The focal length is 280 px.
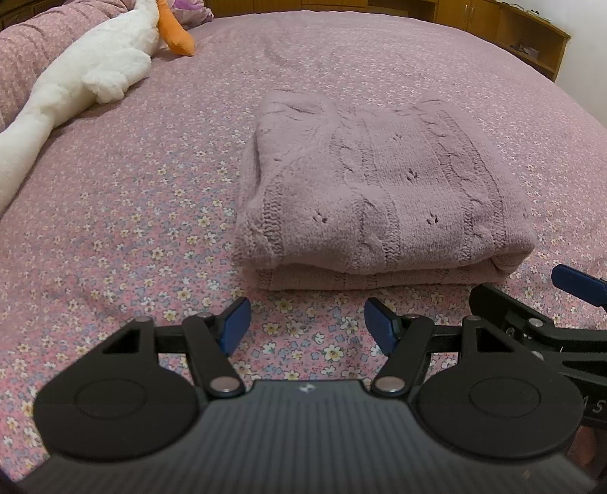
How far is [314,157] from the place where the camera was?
0.596 feet

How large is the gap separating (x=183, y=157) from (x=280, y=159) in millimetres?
177

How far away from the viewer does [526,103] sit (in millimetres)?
462

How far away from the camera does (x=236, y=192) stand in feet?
0.809

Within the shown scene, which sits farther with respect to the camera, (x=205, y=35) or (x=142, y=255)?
(x=205, y=35)

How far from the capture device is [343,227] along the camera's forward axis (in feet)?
0.492

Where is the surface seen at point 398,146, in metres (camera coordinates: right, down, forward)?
(0.074, -0.074, 0.211)

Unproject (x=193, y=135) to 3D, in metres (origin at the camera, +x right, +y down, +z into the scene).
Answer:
(-0.142, -0.128, 0.319)

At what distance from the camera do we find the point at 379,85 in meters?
0.416

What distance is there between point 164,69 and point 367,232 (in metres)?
0.681

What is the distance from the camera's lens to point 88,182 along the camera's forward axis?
271mm

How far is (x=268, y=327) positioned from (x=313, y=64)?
0.495m

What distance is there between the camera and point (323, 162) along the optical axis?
0.181 meters

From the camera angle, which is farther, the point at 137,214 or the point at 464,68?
the point at 464,68

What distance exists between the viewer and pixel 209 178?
262 millimetres

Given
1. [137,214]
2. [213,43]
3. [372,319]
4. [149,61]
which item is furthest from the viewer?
[213,43]

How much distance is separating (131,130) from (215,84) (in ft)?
0.569

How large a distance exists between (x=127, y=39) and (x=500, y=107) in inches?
32.75

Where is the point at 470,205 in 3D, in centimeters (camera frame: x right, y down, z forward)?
(10.6, -2.1, 16.0)

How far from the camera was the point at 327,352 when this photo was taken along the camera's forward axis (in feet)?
0.547

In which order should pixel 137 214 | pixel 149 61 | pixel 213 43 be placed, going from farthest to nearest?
pixel 213 43 > pixel 149 61 > pixel 137 214

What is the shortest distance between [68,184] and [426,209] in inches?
16.03
